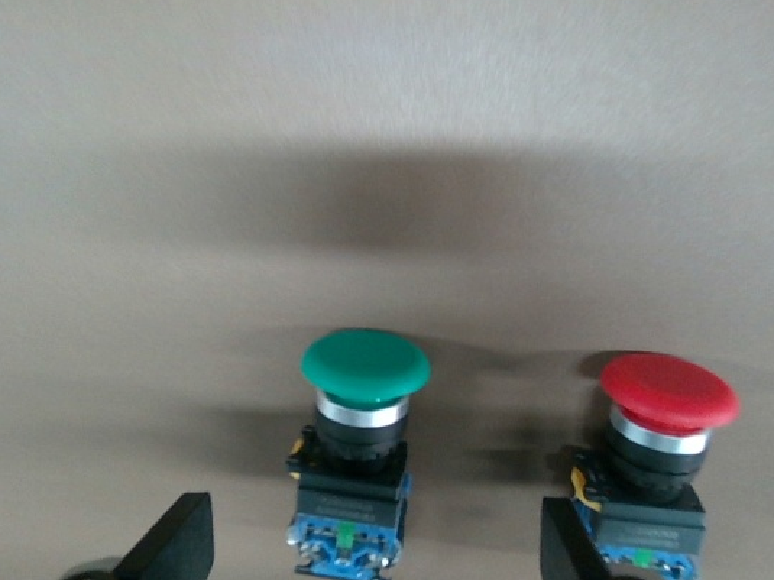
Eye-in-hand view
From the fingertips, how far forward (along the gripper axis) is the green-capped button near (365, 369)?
0.008 m
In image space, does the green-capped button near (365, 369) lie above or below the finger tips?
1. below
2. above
2
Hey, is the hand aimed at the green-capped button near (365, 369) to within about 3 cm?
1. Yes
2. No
2
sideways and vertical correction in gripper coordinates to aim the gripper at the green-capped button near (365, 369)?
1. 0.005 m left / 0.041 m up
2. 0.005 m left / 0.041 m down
1
